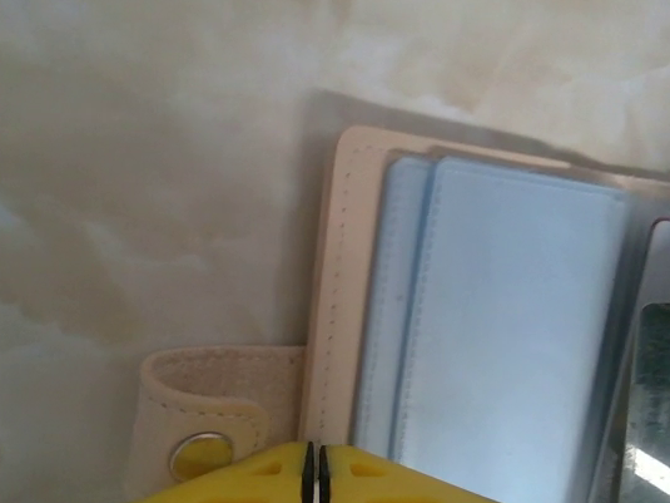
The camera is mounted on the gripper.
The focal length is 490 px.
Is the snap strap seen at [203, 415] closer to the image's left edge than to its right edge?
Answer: yes
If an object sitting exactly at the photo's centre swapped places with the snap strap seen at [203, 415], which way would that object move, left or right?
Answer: left
